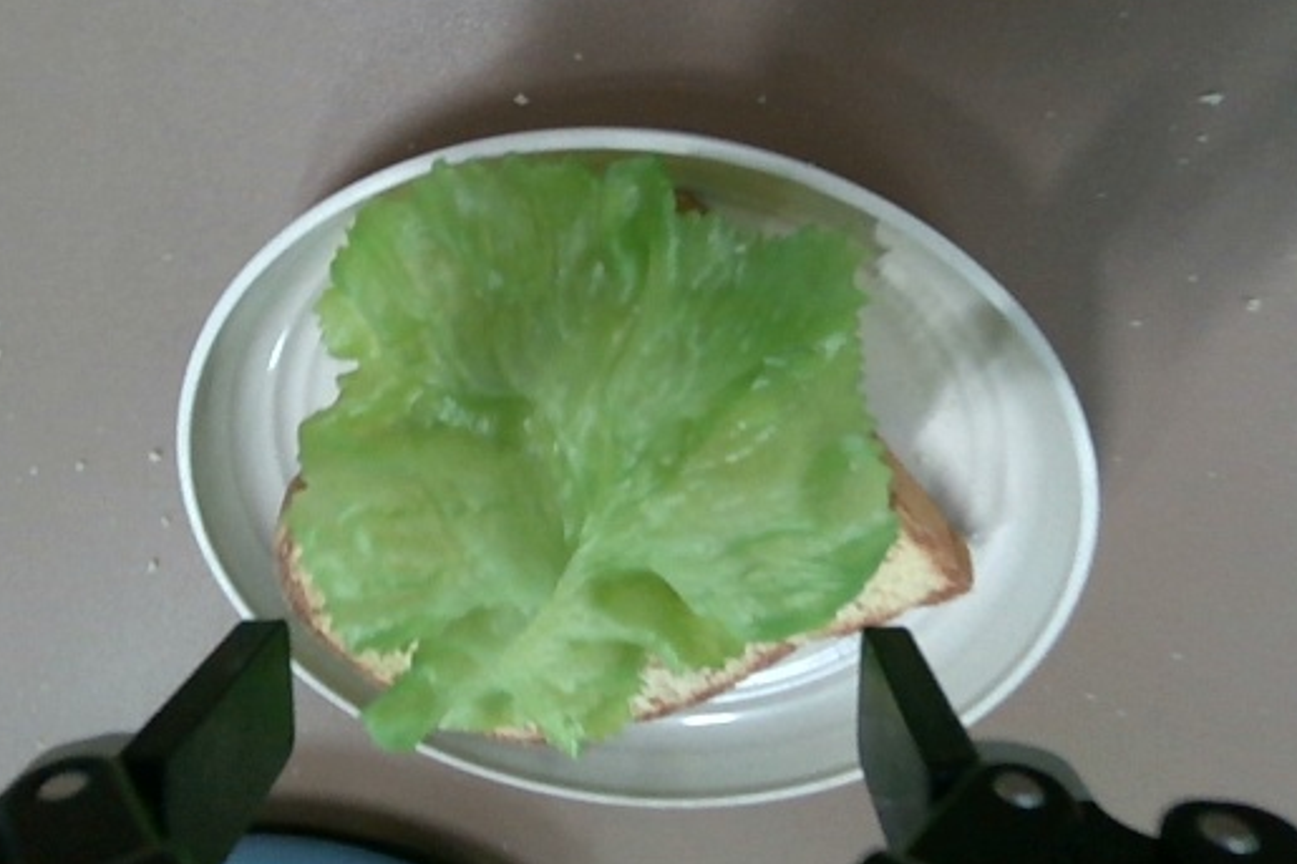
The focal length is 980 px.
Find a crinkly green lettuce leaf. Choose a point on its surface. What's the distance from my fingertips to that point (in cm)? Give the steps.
Where the fingertips would meet: pixel (586, 648), depth: about 16.4 cm
Crinkly green lettuce leaf: pixel (590, 459), depth: about 14.7 cm
Forward = object depth - fingertip depth = 14.7 - 16.4 = -1.7 cm
Right of the fingertips: about 0.2 cm
Down from the fingertips: about -3.5 cm
Distance = sqrt(forward^2 + right^2 + down^2) = sqrt((-1.7)^2 + 0.2^2 + (-3.5)^2) = 3.9 cm
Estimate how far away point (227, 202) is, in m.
0.212
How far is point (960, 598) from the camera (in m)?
0.228
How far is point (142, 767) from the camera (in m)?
0.113
